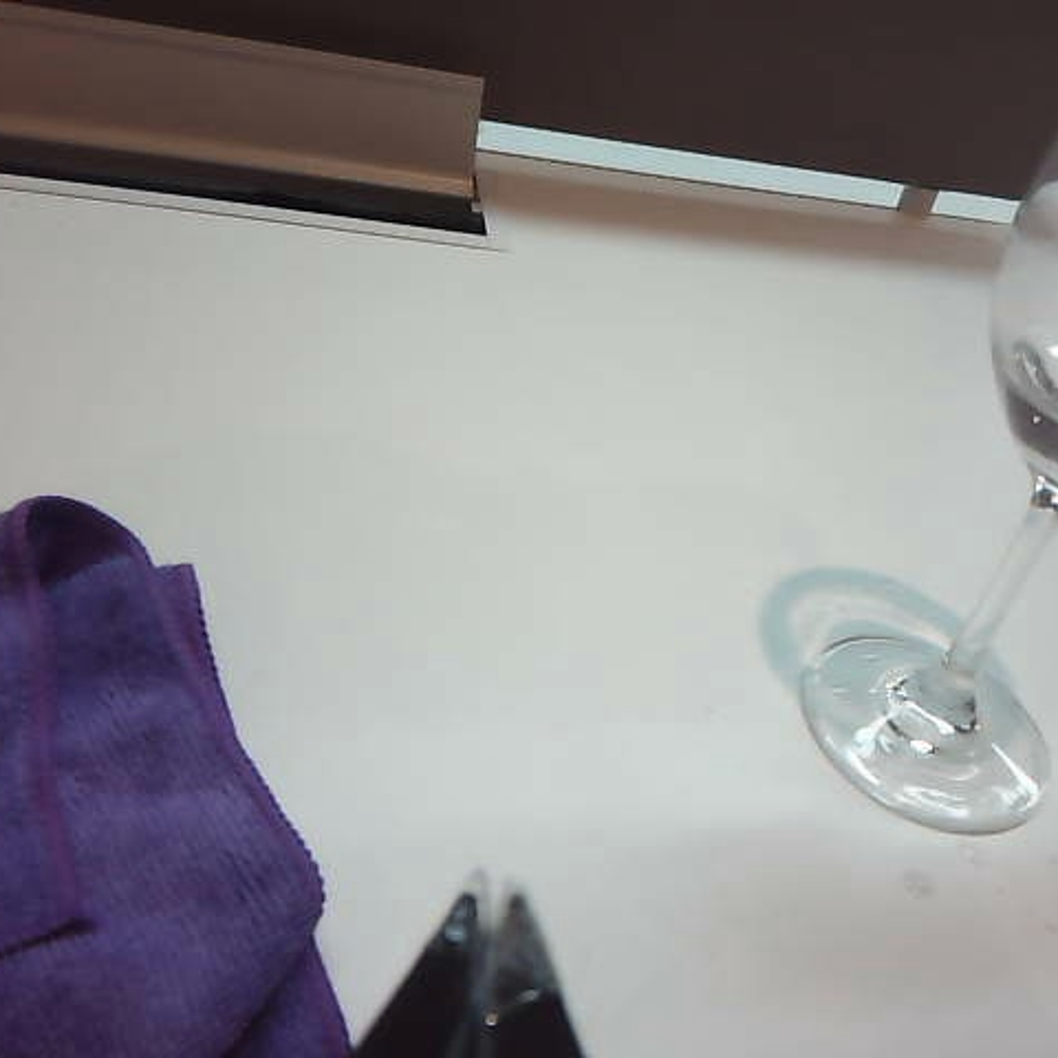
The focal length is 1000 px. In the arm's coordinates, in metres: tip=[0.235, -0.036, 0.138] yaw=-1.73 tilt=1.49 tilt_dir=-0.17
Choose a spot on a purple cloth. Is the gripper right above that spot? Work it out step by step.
Purple cloth: at (60, 794)
Where the gripper would land: below the picture
Offset right in the picture ≈ -0.090 m
Offset up in the picture ≈ 0.088 m
Picture right, in the arm's axes = (cos(yaw), sin(yaw)) = (cos(-1.73), sin(-1.73)) = (-0.159, -0.987)
Picture up, in the arm's axes = (-sin(yaw), cos(yaw)) = (0.987, -0.159)
Move = offset right * picture right + offset up * picture up = -0.090 * (-0.159, -0.987) + 0.088 * (0.987, -0.159) = (0.101, 0.075) m
New position = tip + move = (0.235, -0.036) + (0.101, 0.075) = (0.336, 0.039) m
Distance to move = sqrt(0.101^2 + 0.075^2) = 0.126 m
Lined up (within 0.02 m)? 0.126 >= 0.02, so no
